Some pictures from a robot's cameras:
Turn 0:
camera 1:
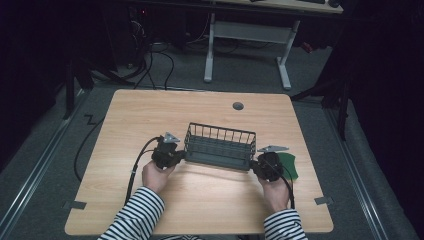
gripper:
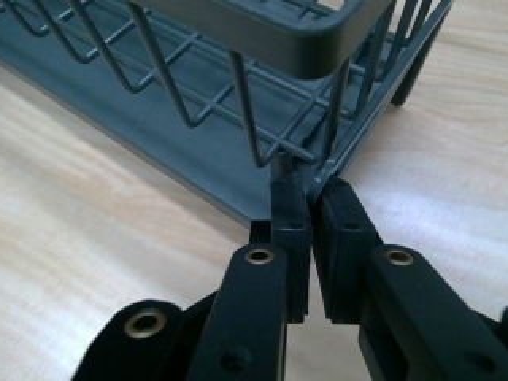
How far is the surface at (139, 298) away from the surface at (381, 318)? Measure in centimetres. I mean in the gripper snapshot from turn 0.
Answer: 11.0
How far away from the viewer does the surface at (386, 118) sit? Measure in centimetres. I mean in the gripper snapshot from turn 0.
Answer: 16.2
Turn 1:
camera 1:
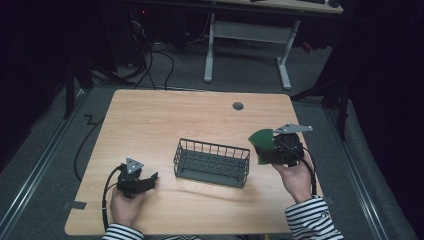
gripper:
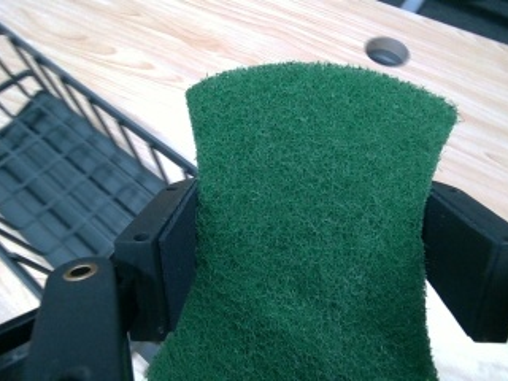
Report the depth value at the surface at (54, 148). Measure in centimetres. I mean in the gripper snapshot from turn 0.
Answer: 18.4
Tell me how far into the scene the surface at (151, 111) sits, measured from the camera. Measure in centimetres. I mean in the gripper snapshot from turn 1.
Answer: 33.7
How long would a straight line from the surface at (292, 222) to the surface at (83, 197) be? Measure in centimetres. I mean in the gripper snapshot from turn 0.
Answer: 12.8
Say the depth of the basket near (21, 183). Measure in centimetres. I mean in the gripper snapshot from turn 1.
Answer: 27.3
